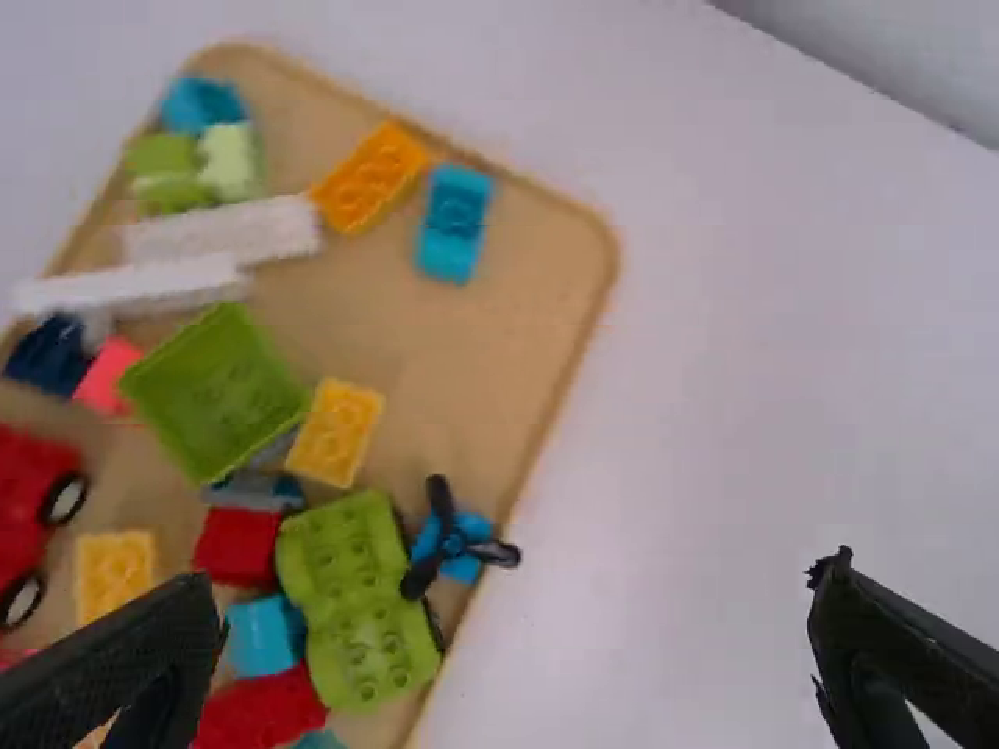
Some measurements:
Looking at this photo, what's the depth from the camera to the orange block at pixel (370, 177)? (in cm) 32.4 cm
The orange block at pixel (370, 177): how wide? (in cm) 3.4 cm
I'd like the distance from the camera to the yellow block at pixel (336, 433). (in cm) 30.0 cm
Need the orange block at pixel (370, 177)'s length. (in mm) 67 mm
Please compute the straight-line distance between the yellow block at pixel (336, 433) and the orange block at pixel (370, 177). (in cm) 13.7 cm
